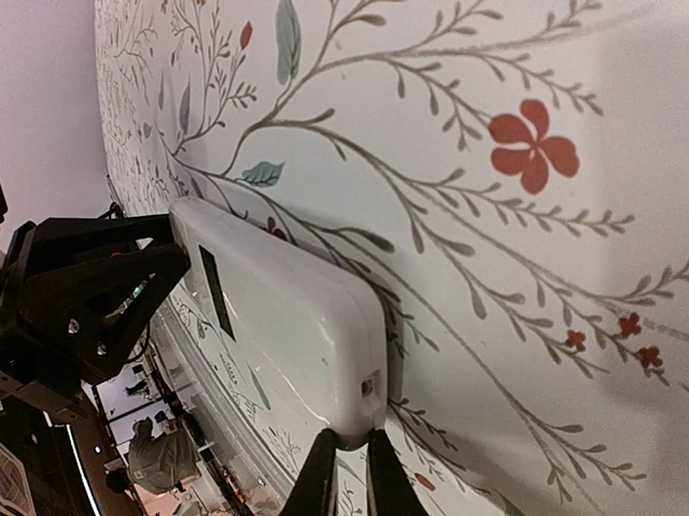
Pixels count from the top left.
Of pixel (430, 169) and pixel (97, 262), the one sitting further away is pixel (97, 262).
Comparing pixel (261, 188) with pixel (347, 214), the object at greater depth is pixel (261, 188).
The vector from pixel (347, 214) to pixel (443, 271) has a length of 1.1 inches.
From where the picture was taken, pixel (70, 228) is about 5.9 inches away.
